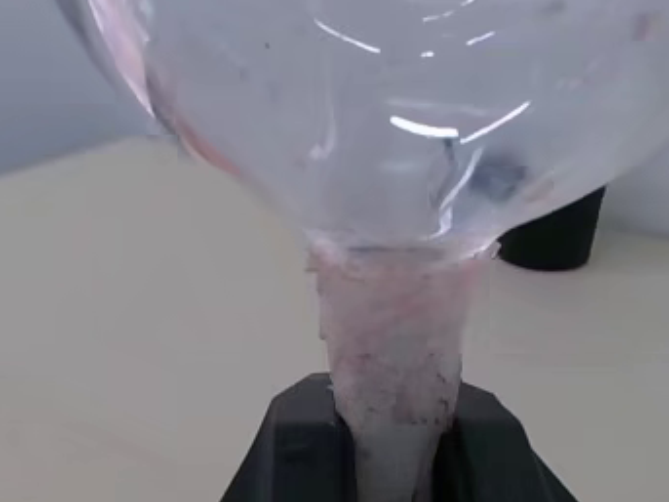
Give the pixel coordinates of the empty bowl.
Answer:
(439, 32)

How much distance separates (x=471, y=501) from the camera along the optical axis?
0.067 meters

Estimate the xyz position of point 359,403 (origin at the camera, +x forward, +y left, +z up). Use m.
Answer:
(0.074, -0.002, -0.015)

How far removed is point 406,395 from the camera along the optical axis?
0.074 m

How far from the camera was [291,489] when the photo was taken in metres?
0.066

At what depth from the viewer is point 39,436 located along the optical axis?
13.40 inches

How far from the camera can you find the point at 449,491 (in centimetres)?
7.1

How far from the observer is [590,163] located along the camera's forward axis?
0.079 meters

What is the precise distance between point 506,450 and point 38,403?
0.342 m

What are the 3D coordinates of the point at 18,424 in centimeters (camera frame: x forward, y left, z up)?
(34.9, 15.0, -8.2)

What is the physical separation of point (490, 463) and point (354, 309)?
1.9 cm

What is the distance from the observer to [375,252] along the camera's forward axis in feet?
0.237

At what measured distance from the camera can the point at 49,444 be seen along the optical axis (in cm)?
33.5
